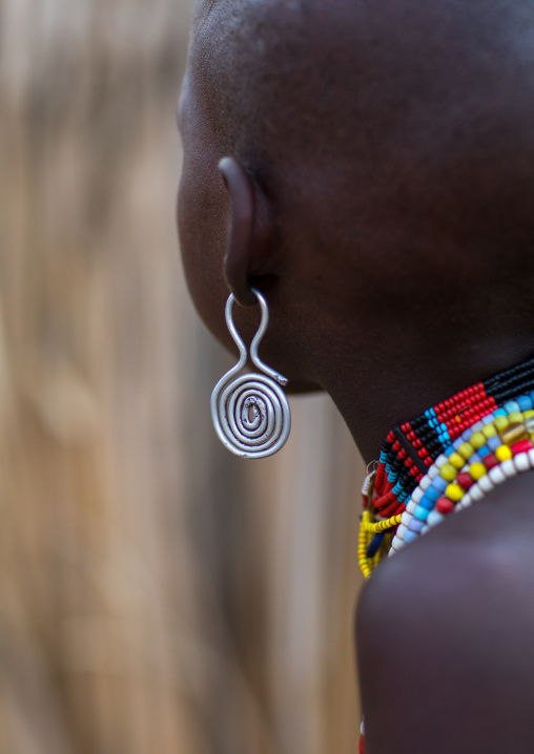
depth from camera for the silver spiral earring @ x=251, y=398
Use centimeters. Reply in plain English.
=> 52.5 centimeters from the camera.
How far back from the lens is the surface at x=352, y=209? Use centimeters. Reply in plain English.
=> That's 48.7 centimeters.
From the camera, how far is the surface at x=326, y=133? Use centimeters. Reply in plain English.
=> Depth: 48.7 centimeters.
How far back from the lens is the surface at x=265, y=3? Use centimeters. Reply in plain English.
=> About 49.7 centimeters.
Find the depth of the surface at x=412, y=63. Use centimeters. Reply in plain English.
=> Maybe 46.7 centimeters.
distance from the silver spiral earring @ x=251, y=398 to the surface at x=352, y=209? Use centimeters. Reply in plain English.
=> I'd say 9.5 centimeters.
